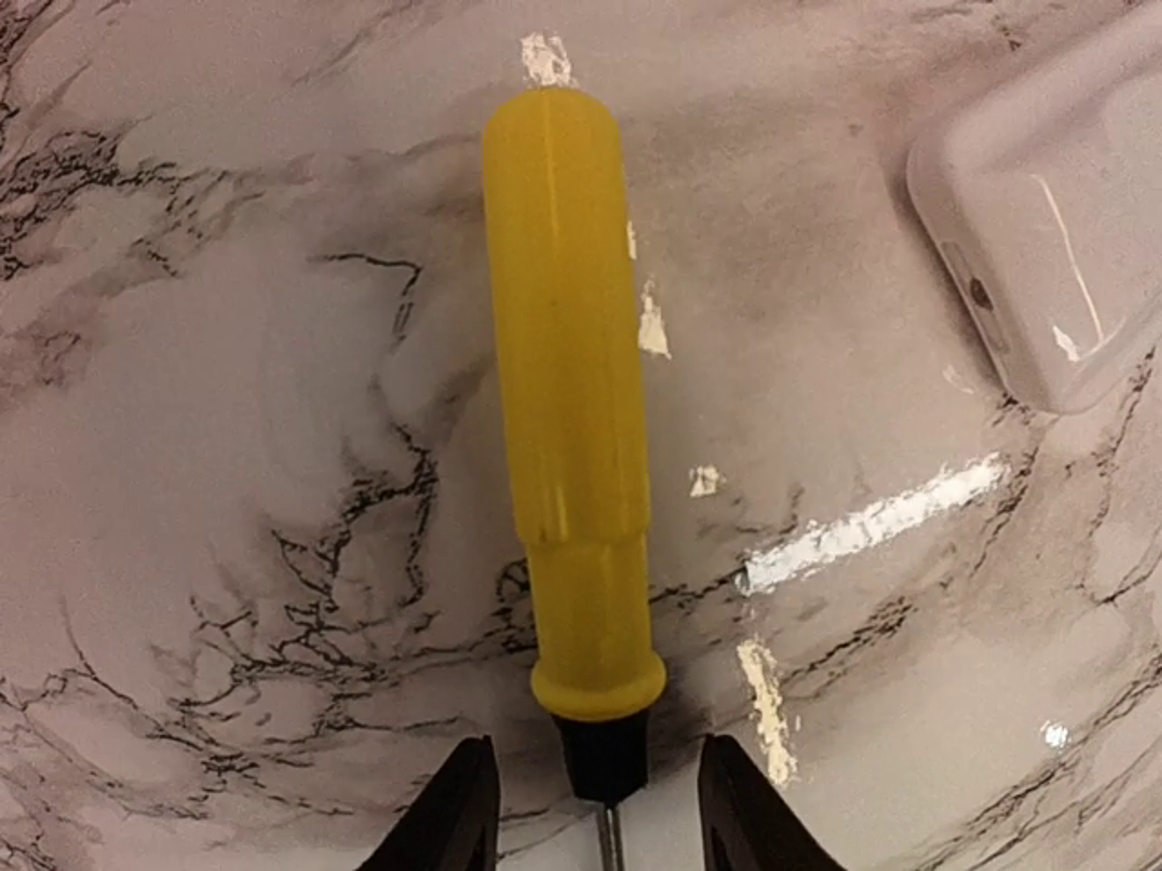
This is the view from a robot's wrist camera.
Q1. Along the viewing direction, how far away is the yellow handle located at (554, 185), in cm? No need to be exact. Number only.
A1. 7

